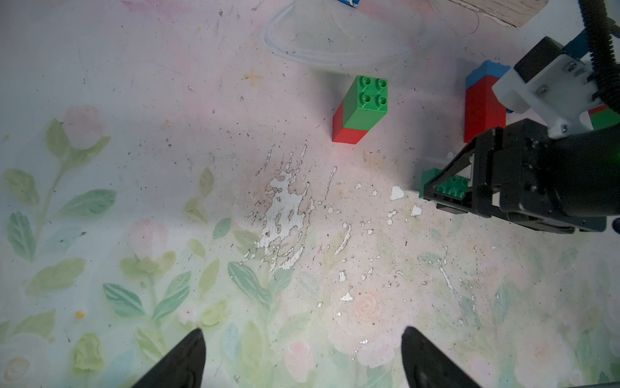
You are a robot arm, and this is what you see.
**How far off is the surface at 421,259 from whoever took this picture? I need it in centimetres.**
28.6 cm.

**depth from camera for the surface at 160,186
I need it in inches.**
9.7 in.

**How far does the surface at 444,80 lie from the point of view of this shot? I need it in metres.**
0.317 m.

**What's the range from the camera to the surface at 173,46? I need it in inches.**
10.3 in.

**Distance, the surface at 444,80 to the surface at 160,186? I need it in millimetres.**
403 mm.

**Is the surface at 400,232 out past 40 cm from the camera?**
Nope.

